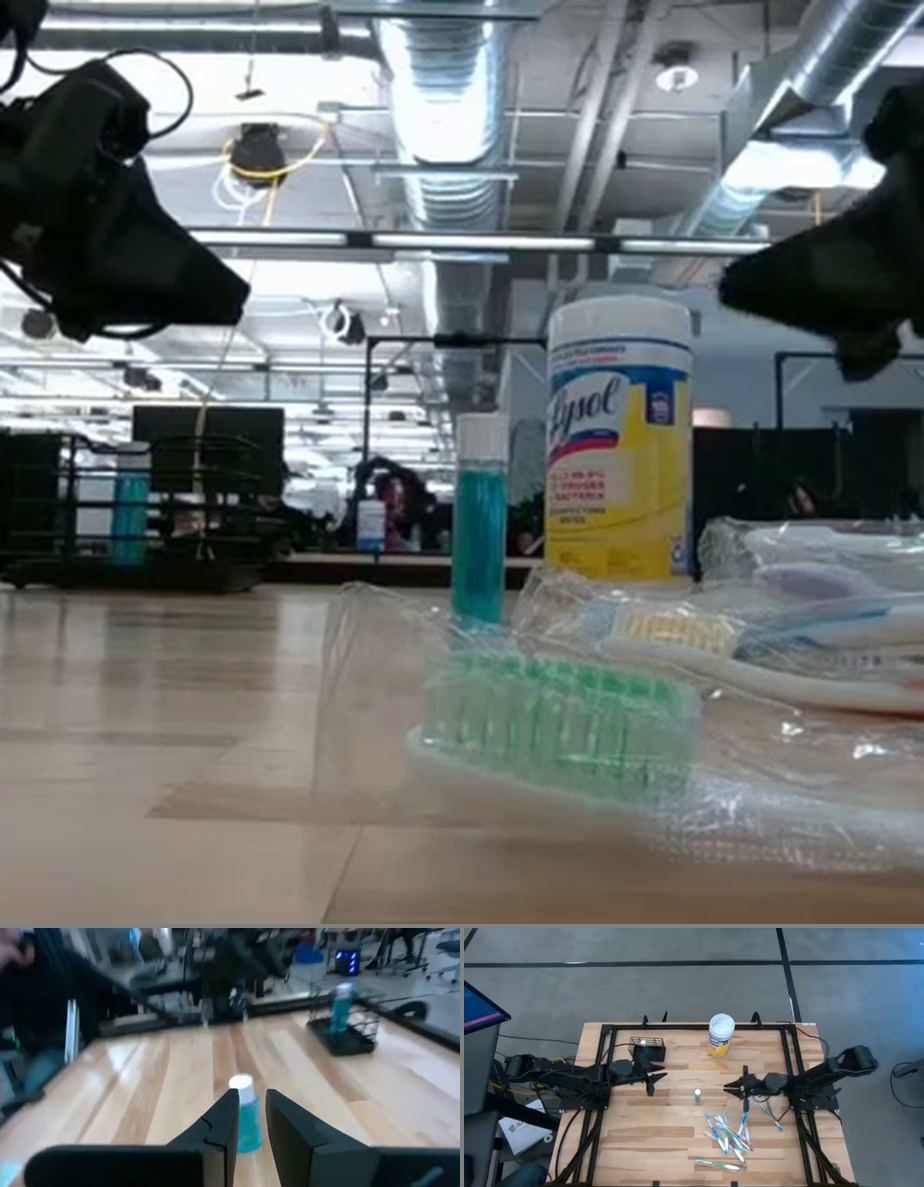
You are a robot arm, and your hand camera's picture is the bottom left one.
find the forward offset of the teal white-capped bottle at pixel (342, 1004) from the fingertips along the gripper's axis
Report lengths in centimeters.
35.4 cm
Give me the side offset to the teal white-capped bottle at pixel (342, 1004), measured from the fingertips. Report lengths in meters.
0.203 m right
